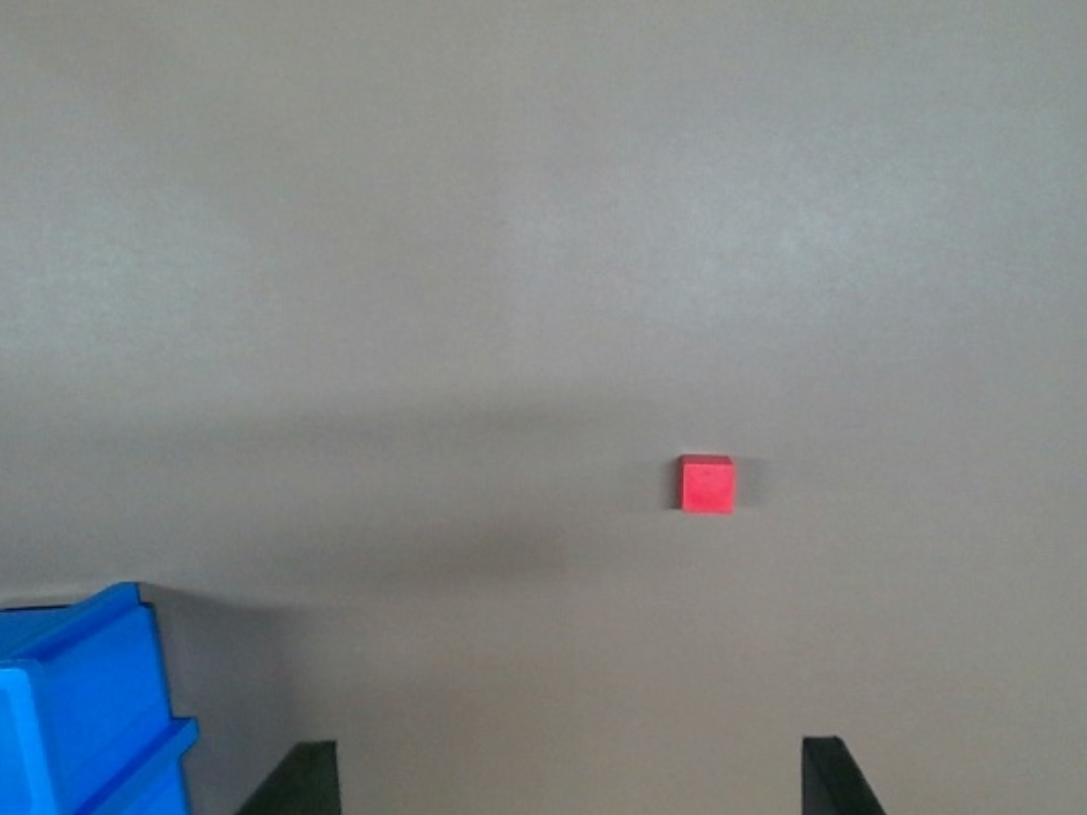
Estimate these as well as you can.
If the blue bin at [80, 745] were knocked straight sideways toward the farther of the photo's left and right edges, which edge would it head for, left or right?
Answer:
right
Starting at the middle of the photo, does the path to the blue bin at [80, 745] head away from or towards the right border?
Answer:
away from
